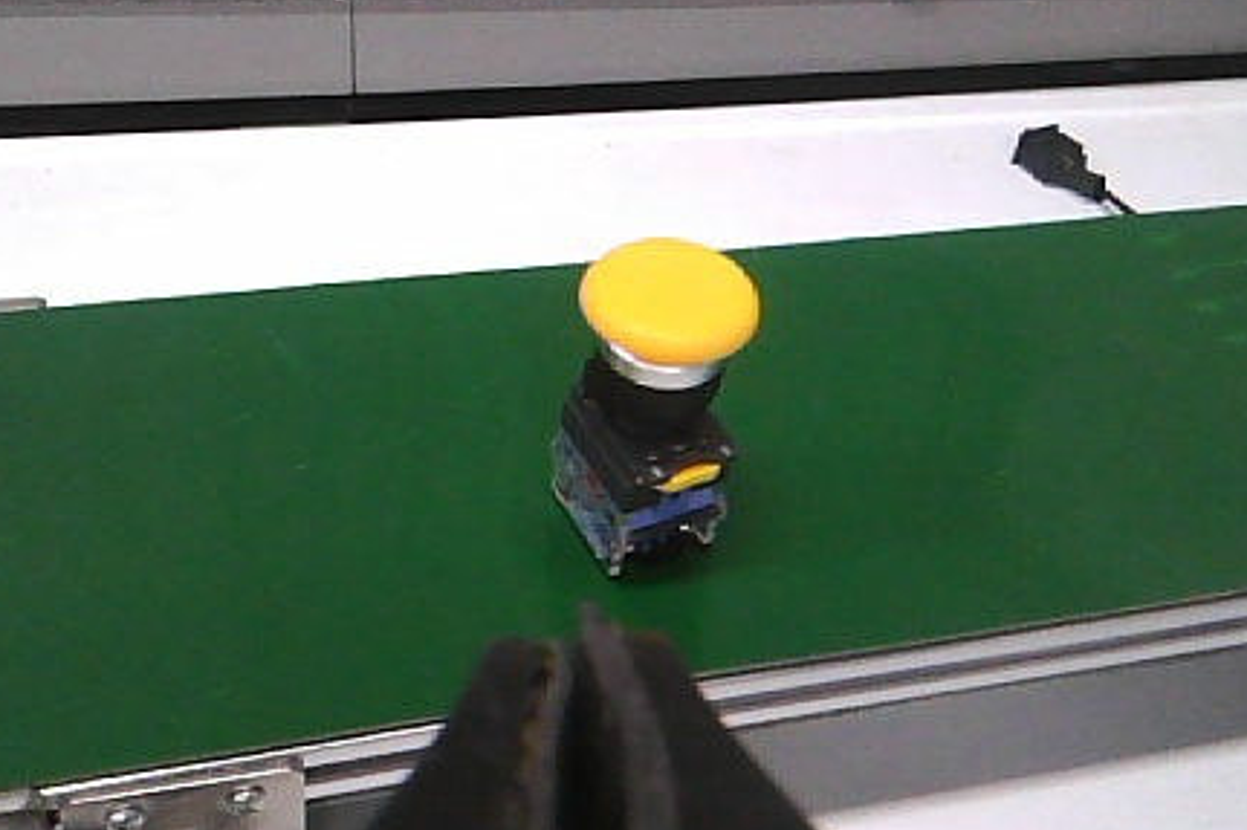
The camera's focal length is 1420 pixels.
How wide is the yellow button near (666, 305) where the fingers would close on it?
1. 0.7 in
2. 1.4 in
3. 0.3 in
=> 2
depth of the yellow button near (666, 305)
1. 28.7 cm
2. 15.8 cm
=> 1
